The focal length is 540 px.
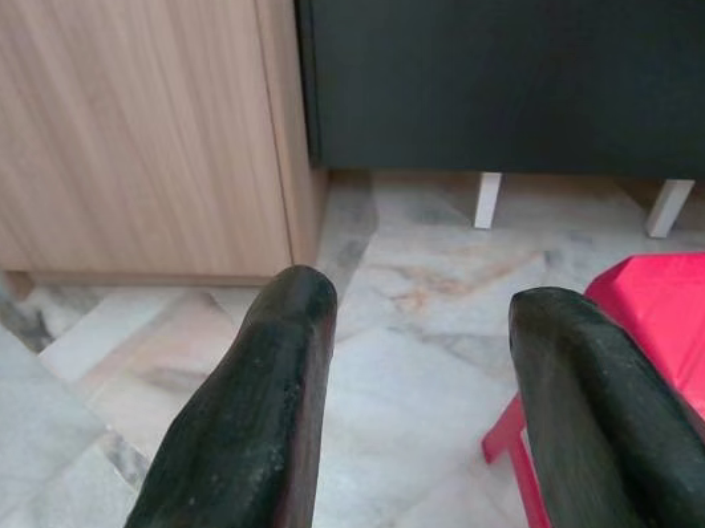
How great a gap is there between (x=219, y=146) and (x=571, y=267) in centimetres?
77.0

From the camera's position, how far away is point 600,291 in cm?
51.7

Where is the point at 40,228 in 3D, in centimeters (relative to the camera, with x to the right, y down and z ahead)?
(-53.0, -6.0, 94.2)

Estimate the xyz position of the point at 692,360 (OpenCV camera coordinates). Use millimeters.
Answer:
(283, 80, 427)

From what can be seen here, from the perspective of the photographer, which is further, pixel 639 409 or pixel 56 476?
pixel 56 476

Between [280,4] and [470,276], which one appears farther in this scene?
[470,276]

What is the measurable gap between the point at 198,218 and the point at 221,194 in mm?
68

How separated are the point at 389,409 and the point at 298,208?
1.214 ft

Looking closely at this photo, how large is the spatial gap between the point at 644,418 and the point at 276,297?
54mm

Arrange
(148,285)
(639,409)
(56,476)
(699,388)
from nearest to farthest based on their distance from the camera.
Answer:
(639,409)
(699,388)
(56,476)
(148,285)

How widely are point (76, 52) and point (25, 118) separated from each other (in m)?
0.148

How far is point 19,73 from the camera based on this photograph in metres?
0.744

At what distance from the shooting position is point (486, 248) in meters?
1.184

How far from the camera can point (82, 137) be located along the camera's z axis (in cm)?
81.0

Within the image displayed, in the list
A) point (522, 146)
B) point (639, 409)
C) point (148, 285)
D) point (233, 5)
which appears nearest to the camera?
point (639, 409)

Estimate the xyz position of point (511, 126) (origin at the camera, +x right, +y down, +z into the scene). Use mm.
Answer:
(281, -242, 933)

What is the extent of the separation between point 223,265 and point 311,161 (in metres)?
0.251

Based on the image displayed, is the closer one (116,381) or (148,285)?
(116,381)

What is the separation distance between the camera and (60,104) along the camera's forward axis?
77.4 centimetres

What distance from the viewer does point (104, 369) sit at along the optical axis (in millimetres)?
967

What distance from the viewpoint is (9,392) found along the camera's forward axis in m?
0.942

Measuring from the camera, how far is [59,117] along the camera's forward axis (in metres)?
0.787

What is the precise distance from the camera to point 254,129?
0.782 m
